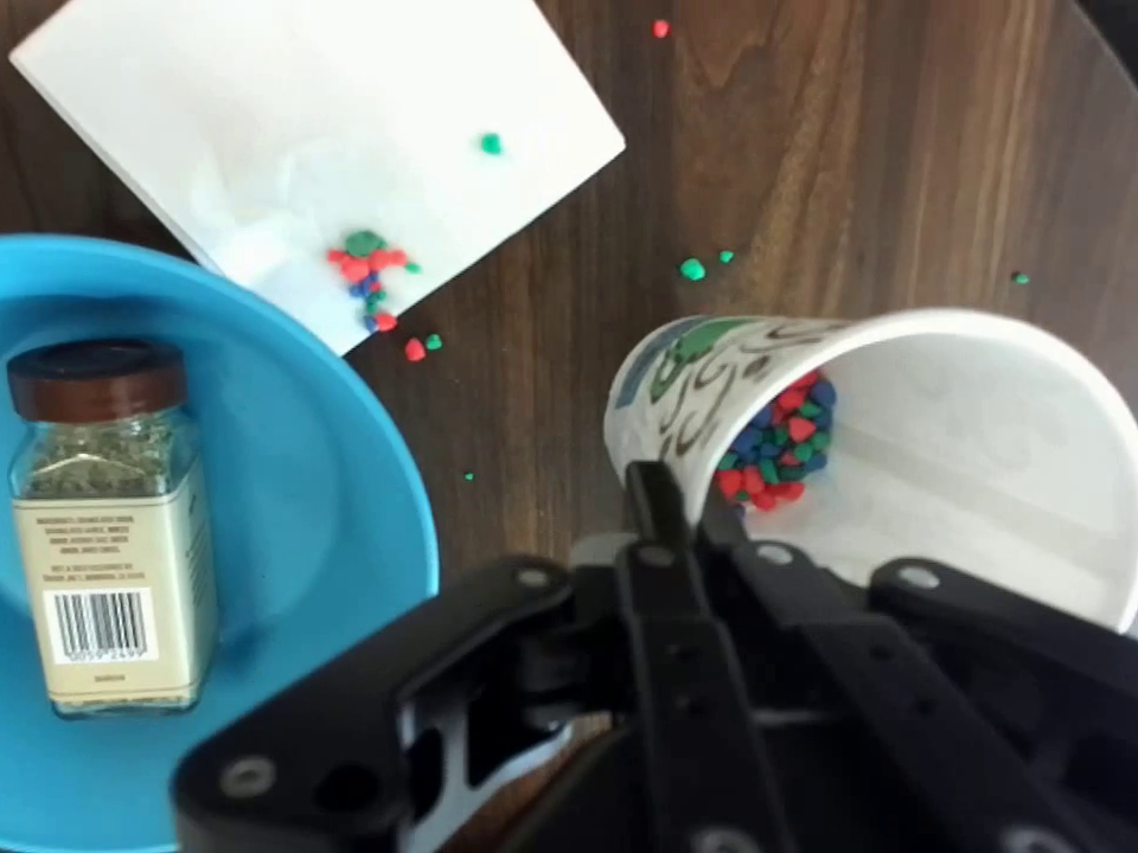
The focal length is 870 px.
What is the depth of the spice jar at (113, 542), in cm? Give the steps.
Actual size: about 10.9 cm
Endpoints: (91, 340), (133, 713)
Apparent size = sqrt((133 - 91)^2 + (713 - 340)^2) = 375 px
Depth = focal length * actual size / apparent size = 870 * 10.9 / 375 = 25.3 cm
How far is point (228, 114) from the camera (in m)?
0.244
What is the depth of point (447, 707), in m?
0.100
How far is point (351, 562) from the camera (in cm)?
28.1
